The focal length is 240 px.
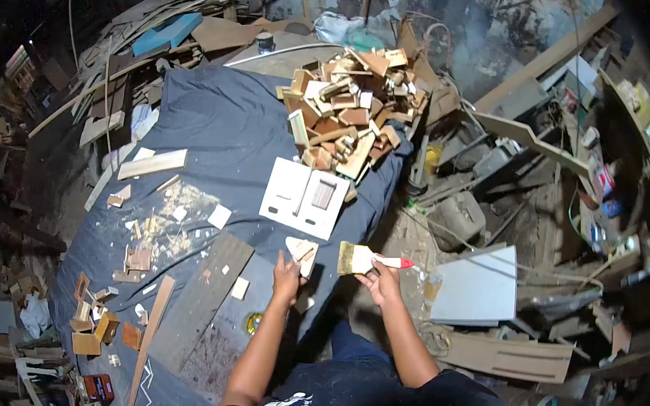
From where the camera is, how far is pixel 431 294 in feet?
4.454

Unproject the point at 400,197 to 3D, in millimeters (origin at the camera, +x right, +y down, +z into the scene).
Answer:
(521, -44, 1615)

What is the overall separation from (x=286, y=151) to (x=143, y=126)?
1415 mm

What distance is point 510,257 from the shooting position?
0.913 metres

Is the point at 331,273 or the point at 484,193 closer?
the point at 331,273

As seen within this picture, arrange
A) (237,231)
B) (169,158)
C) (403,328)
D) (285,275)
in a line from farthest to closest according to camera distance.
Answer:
(169,158)
(237,231)
(285,275)
(403,328)

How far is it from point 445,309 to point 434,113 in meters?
1.208

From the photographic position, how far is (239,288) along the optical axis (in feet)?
2.313

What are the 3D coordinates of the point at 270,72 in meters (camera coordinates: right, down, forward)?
(-0.285, -0.720, 1.152)

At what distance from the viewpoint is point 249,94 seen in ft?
3.444

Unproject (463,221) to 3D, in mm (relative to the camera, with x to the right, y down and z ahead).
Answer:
(815, 94, 1243)

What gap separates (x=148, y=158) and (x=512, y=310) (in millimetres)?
1872

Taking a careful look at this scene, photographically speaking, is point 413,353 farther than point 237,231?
No

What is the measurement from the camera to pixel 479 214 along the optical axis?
4.152 ft

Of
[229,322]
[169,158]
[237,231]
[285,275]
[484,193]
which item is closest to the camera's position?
[285,275]

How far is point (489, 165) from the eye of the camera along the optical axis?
4.075 feet

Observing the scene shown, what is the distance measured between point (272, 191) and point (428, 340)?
4.297ft

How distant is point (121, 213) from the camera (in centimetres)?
76.7

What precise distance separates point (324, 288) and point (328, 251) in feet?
0.410

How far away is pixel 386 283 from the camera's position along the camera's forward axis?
20.60 inches

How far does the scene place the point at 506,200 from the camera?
1.458 metres

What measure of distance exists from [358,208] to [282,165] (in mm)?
306
